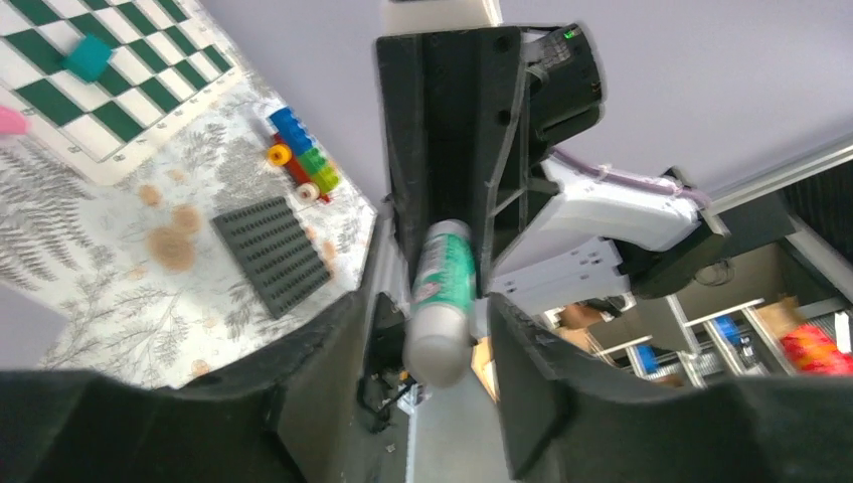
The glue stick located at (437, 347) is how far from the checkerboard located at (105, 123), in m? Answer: Approximately 0.435 m
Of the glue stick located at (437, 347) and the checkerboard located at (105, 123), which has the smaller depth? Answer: The glue stick
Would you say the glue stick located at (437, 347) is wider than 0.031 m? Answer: Nope
